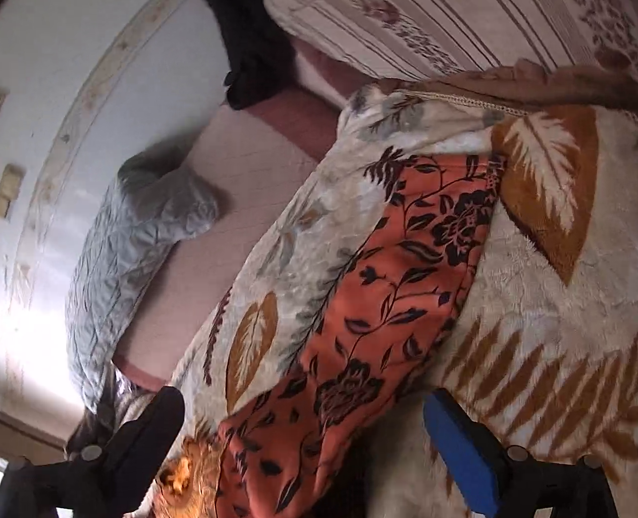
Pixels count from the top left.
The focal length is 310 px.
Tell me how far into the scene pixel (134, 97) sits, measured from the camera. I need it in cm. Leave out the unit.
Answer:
62.0
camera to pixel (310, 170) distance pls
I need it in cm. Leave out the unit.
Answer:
55.1
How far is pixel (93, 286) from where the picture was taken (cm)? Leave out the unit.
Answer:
50.1
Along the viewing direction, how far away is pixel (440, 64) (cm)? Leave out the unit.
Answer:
33.6
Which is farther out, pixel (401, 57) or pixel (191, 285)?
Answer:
pixel (191, 285)
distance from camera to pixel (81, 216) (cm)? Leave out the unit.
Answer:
68.4
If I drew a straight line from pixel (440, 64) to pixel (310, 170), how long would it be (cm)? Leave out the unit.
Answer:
30.3
